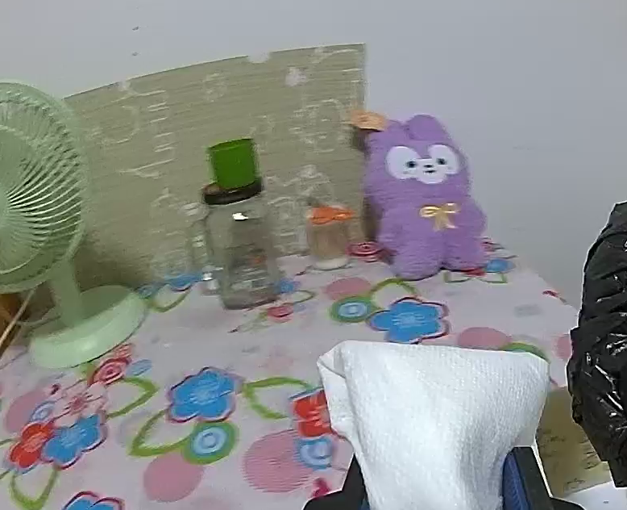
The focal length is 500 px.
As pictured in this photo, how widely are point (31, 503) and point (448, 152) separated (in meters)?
0.609

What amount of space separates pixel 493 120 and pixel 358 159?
210 millimetres

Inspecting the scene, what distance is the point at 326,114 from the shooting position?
664 millimetres

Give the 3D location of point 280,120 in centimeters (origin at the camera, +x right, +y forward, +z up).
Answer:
(-5.0, 66.1, 18.2)

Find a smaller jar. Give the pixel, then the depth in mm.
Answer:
(328, 237), 636 mm

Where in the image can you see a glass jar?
(242,241)

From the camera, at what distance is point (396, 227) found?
23.60 inches

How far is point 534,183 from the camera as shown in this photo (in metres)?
0.732

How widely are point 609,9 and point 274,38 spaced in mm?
521

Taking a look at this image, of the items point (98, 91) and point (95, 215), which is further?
point (95, 215)

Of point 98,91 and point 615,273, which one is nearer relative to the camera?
point 615,273

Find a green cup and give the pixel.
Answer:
[232, 163]

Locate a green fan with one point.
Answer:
(1, 200)

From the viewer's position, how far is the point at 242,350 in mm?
507

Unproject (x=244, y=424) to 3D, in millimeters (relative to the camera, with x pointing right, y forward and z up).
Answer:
(-62, 399, -138)

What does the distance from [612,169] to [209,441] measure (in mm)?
755

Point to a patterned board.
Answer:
(242,119)

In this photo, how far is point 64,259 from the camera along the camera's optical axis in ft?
1.608

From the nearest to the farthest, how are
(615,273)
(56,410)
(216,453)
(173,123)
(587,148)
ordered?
1. (615,273)
2. (216,453)
3. (56,410)
4. (173,123)
5. (587,148)

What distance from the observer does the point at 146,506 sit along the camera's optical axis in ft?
1.076

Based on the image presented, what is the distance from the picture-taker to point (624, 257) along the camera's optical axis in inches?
5.53

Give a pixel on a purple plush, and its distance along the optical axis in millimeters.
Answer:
(424, 195), 590 millimeters

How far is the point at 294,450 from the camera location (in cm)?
36.2
